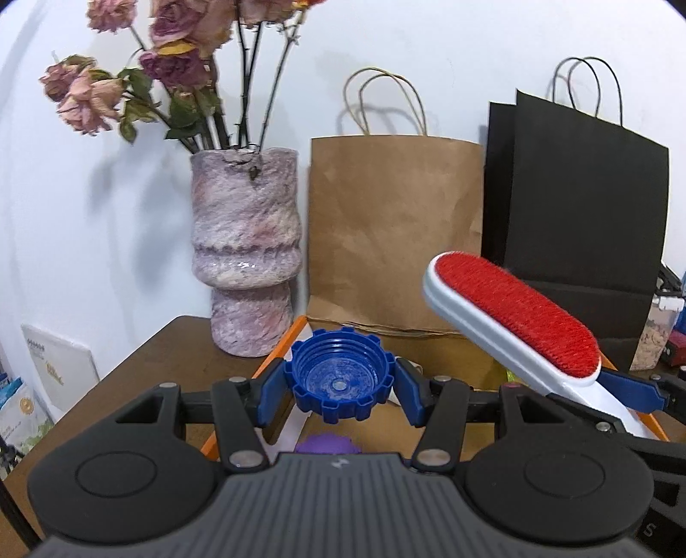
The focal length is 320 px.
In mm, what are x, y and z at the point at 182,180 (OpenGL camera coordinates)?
(-244, 162, -429)

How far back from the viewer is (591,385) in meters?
0.130

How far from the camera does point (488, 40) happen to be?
0.302m

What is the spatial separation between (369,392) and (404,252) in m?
0.243

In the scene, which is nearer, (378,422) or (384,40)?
(378,422)

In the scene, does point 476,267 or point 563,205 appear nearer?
point 476,267

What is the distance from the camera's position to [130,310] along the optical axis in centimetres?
52.5

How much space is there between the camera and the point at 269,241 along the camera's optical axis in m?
0.324

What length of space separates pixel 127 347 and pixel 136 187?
33.4cm

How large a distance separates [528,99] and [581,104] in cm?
18.3

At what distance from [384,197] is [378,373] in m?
0.245

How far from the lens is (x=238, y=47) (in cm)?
34.8

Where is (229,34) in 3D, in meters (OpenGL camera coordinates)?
(-0.099, 0.223, -0.205)

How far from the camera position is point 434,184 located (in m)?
0.329

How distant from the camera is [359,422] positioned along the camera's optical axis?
28.1 cm

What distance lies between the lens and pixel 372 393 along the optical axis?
0.128 metres

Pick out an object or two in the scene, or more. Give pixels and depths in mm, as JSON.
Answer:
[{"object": "pink marbled vase", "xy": [244, 253], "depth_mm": 320}, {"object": "black paper bag", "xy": [575, 231], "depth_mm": 277}, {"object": "brown paper bag", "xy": [390, 231], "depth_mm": 350}, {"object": "orange-edged cardboard box", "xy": [279, 348], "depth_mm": 266}, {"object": "blue ribbed bottle cap", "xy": [338, 377], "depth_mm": 148}]

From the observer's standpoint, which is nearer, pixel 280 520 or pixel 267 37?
pixel 280 520
